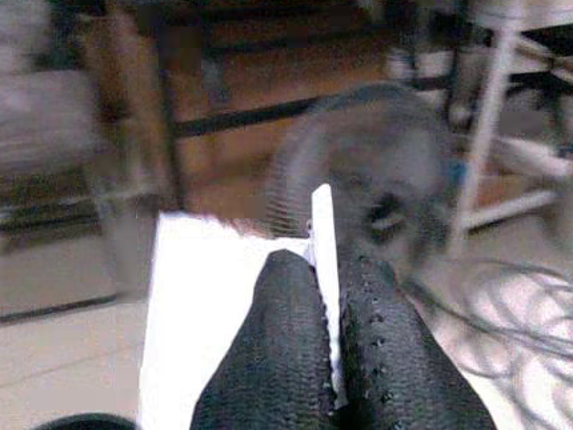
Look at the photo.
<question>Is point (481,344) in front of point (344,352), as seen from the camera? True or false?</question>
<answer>False.</answer>
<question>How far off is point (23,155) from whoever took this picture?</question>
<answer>~96.3 cm.</answer>
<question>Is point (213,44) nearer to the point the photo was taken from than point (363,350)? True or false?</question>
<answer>False.</answer>
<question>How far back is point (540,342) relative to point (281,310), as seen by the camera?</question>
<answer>~104.9 cm.</answer>
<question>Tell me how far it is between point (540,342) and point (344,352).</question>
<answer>~119.9 cm.</answer>
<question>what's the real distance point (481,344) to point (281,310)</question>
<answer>~115.7 cm.</answer>
